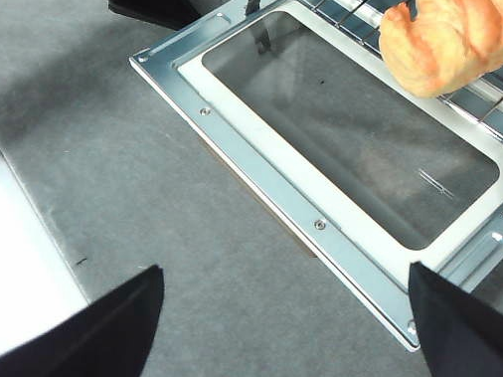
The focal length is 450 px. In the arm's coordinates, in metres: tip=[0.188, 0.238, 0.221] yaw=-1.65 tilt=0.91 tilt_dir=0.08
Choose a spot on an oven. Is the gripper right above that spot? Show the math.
Oven: at (389, 179)
Spot straight below the gripper: (345, 368)
Error right in the picture ~ 0.042 m
Error up in the picture ~ 0.132 m
Picture right, in the arm's axes = (cos(yaw), sin(yaw)) = (cos(-1.65), sin(-1.65)) = (-0.079, -0.997)
Picture up, in the arm's axes = (-sin(yaw), cos(yaw)) = (0.997, -0.079)
Move = error right * picture right + error up * picture up = 0.042 * (-0.079, -0.997) + 0.132 * (0.997, -0.079) = (0.128, -0.052) m
New position = tip + move = (0.188, 0.238) + (0.128, -0.052) = (0.316, 0.186) m
Distance to move = sqrt(0.128**2 + (-0.052)**2) = 0.138 m
Lined up (within 0.02 m)? 0.138 >= 0.02, so no
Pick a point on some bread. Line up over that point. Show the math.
Bread: at (477, 20)
Spot straight below the gripper: (345, 368)
Error right in the picture ~ 0.092 m
Error up in the picture ~ 0.159 m
Picture right, in the arm's axes = (cos(yaw), sin(yaw)) = (cos(-1.65), sin(-1.65)) = (-0.079, -0.997)
Picture up, in the arm's axes = (-sin(yaw), cos(yaw)) = (0.997, -0.079)
Move = error right * picture right + error up * picture up = 0.092 * (-0.079, -0.997) + 0.159 * (0.997, -0.079) = (0.151, -0.104) m
New position = tip + move = (0.188, 0.238) + (0.151, -0.104) = (0.339, 0.134) m
Distance to move = sqrt(0.151**2 + (-0.104)**2) = 0.183 m
Lined up to begin with (within 0.02 m)? 0.183 >= 0.02, so no
